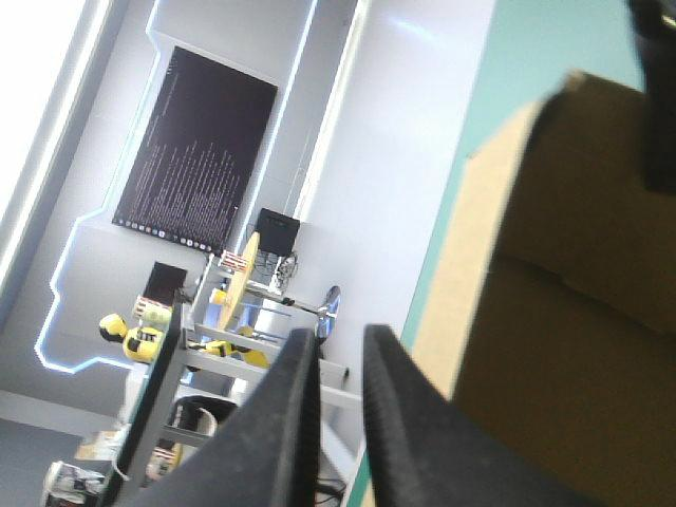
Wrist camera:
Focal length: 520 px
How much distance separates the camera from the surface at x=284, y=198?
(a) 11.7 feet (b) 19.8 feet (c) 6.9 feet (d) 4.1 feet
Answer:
b
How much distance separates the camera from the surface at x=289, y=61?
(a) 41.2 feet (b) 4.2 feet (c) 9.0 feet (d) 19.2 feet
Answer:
d
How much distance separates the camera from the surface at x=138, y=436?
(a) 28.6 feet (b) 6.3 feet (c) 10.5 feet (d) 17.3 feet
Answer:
b
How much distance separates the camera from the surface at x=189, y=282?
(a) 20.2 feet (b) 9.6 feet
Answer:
a
